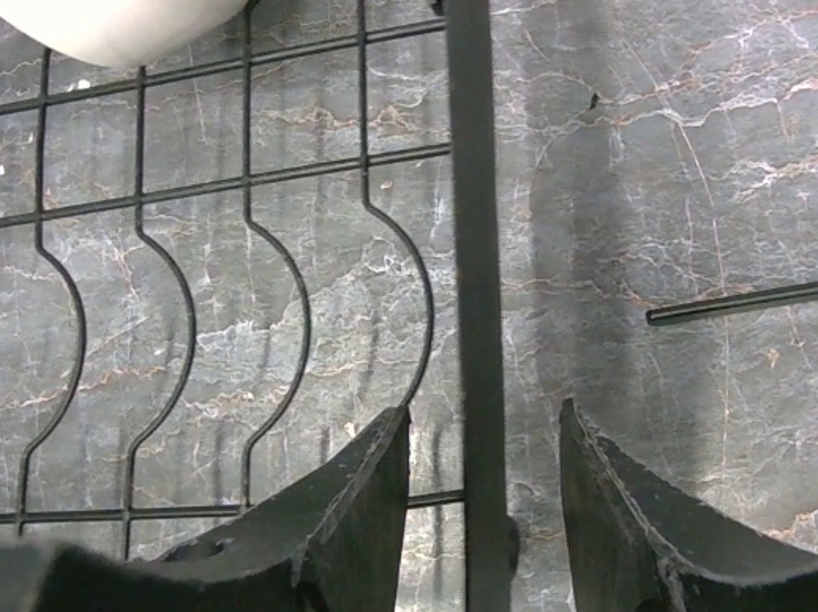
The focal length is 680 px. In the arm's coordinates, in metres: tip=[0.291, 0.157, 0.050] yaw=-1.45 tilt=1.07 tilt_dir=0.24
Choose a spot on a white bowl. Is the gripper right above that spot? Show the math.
White bowl: at (111, 11)
Going straight down, the gripper lands at: (517, 429)
Offset right in the image ~ -0.090 m
Offset up in the image ~ 0.101 m
Image right, in the arm's axes = (cos(yaw), sin(yaw)) = (cos(-1.45), sin(-1.45)) = (0.121, -0.993)
Image up, in the arm's axes = (-sin(yaw), cos(yaw)) = (0.993, 0.121)
Move = offset right * image right + offset up * image up = -0.090 * (0.121, -0.993) + 0.101 * (0.993, 0.121) = (0.089, 0.102) m
New position = tip + move = (0.291, 0.157) + (0.089, 0.102) = (0.380, 0.259) m
Distance to move = sqrt(0.089**2 + 0.102**2) = 0.135 m
Lined up (within 0.02 m)? 0.135 >= 0.02, so no
